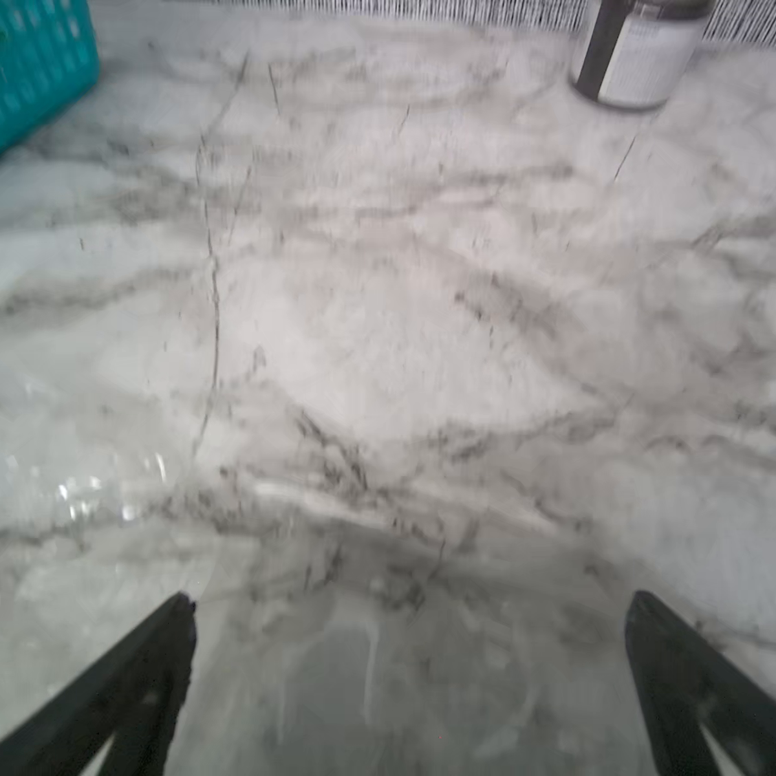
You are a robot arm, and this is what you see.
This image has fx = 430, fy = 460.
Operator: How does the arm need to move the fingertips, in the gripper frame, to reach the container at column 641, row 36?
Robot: 12.6 cm right, 13.8 cm up, 23.4 cm forward
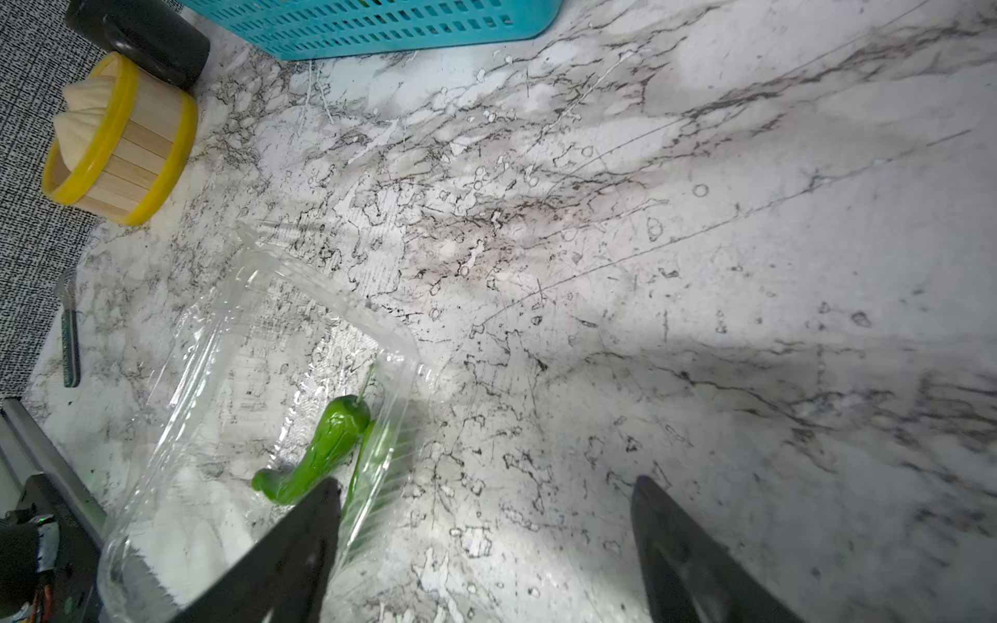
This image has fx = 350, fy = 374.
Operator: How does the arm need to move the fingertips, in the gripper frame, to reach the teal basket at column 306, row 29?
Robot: 13.5 cm left, 14.1 cm up, 25.3 cm forward
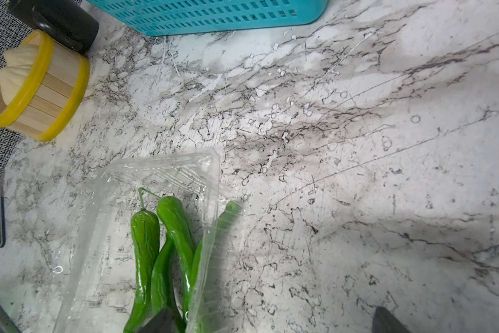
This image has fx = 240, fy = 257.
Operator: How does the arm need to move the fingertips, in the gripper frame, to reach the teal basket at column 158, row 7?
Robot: 12.8 cm left, 13.6 cm up, 25.2 cm forward
